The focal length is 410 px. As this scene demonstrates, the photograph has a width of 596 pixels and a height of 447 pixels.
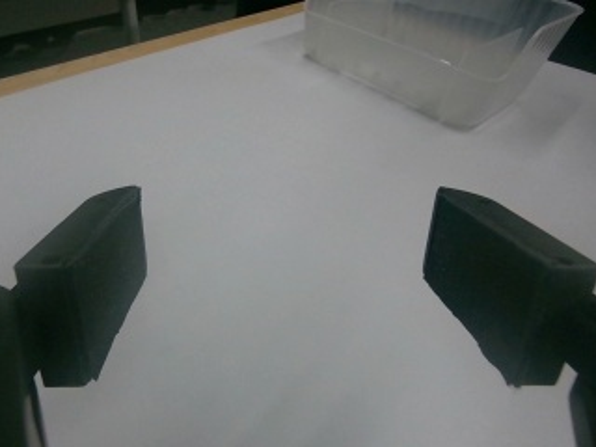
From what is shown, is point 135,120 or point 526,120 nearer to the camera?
point 135,120

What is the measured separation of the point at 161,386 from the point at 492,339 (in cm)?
14.2

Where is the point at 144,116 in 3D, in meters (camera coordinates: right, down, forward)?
(-0.133, -0.092, 0.337)

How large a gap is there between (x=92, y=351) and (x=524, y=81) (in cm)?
45.7

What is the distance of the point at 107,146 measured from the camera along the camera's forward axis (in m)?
0.30

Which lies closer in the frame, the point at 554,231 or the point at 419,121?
the point at 554,231

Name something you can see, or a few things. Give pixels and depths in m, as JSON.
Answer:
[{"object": "container", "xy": [442, 47], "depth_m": 0.482}]

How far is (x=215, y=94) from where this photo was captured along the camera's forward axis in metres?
0.38

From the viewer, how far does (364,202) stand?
0.963 ft

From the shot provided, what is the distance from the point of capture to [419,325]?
22.2 cm

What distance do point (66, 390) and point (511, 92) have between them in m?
0.43

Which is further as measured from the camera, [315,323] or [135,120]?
[135,120]

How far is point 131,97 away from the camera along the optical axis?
35.7cm

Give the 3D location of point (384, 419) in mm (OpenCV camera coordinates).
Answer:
(38, 86, 181)

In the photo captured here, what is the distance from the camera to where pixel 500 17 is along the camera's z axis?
17.13 inches

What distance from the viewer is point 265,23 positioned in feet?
1.82

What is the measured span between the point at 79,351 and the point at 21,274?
0.02m

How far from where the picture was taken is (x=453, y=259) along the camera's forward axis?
97mm
